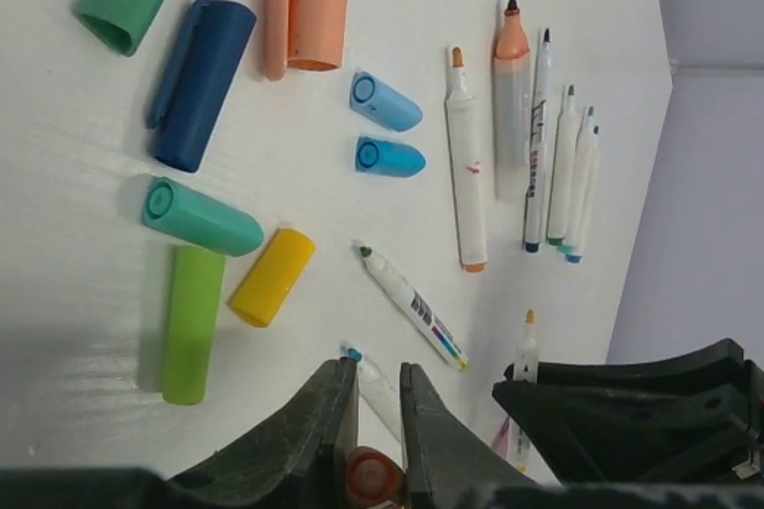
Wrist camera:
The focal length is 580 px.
need to line the fingers up with the green cap near (196, 266), which way, left or right?
left
Distance the end effector must still advance to come level with the blue cap near (376, 100)?
9.4 centimetres
Is the pointing axis of your fingers within 4.2 centimetres of the blue cap near (376, 100)? Return a boolean.
true
